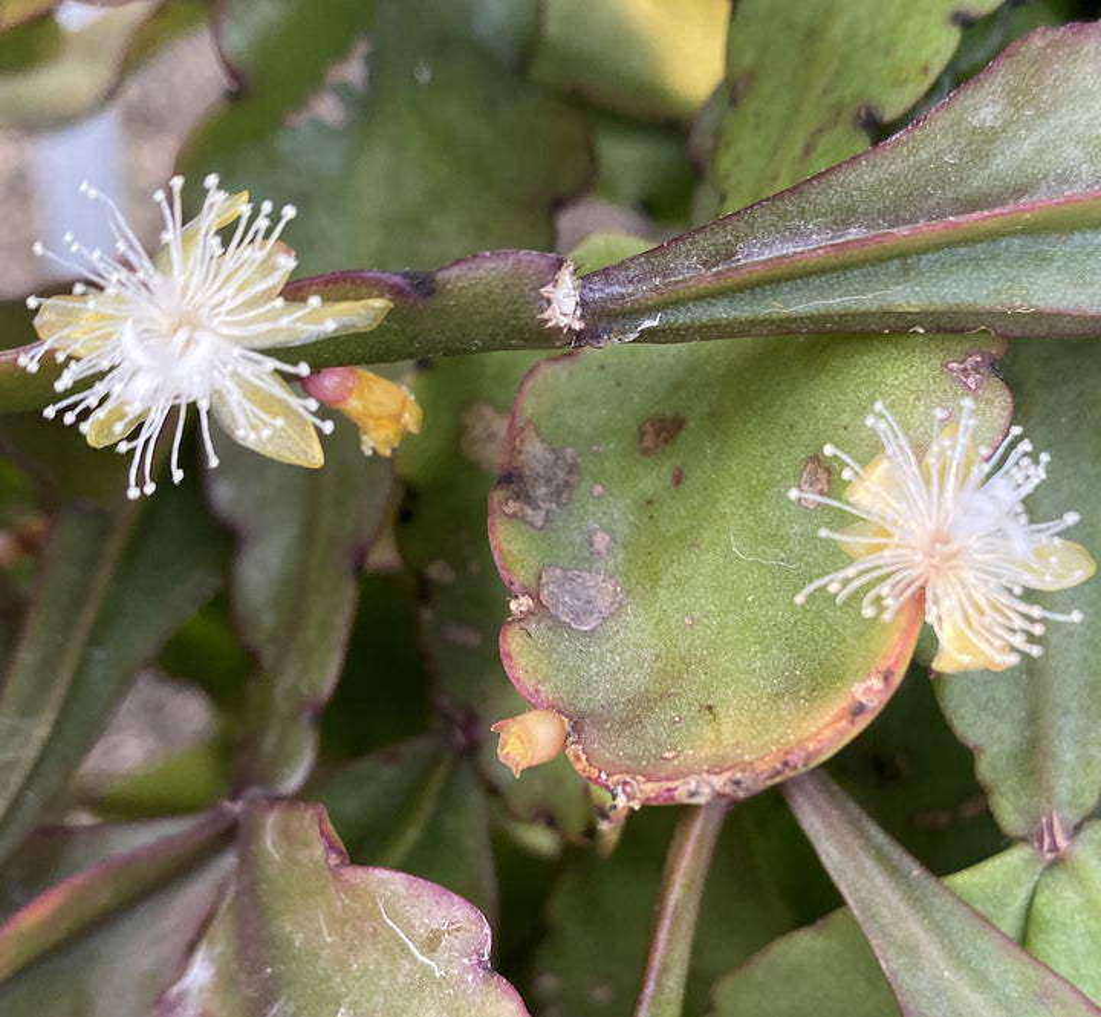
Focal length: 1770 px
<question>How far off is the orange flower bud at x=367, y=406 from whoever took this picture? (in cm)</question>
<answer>11.1</answer>
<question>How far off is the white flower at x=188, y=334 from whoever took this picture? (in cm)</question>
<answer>10.7</answer>
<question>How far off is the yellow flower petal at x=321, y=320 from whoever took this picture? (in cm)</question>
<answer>10.2</answer>
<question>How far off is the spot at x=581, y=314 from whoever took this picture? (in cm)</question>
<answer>10.4</answer>
